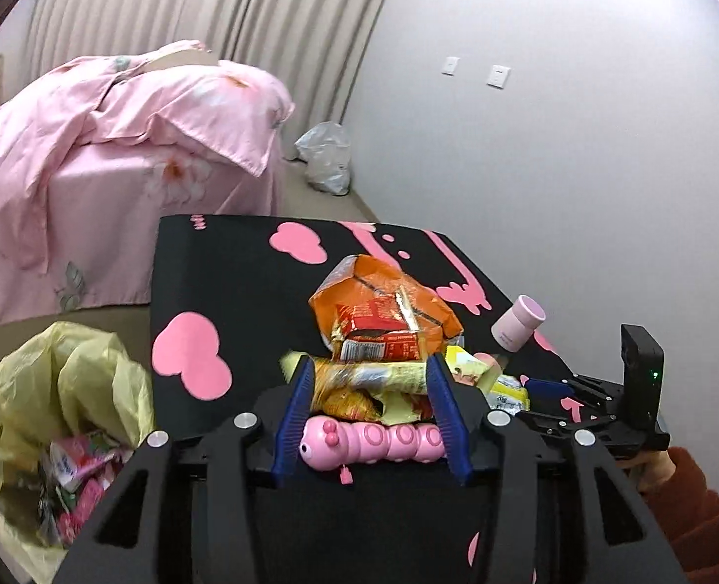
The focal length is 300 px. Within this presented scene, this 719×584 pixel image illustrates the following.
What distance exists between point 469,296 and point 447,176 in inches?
32.27

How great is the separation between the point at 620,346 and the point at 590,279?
19.4cm

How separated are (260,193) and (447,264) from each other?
0.328 metres

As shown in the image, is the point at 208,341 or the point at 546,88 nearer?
the point at 208,341

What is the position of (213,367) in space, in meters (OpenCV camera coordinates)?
(-0.113, 0.058, 0.209)

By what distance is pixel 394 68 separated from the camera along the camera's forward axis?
53.60 inches

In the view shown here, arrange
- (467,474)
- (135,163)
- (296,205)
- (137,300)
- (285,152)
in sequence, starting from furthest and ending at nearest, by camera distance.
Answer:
(285,152) → (296,205) → (137,300) → (135,163) → (467,474)

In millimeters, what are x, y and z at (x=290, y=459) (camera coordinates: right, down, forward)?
(-19, 46, 72)

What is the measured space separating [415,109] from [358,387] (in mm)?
1426

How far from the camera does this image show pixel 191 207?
15.09 inches

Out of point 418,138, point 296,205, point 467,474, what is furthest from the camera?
point 296,205

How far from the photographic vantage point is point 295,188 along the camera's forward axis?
5.755ft

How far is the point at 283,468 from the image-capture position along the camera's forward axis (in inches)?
2.58

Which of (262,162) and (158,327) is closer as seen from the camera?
(158,327)

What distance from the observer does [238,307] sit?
0.267 m

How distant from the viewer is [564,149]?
634mm

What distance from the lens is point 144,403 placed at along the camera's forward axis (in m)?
0.168

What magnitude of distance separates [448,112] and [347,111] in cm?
114.3

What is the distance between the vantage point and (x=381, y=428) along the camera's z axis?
0.653 feet

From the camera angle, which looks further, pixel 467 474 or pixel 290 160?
pixel 290 160

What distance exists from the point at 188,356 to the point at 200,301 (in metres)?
0.065

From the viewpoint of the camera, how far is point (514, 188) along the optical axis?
824 mm

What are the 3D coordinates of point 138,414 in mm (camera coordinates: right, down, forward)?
(-158, 87, 159)
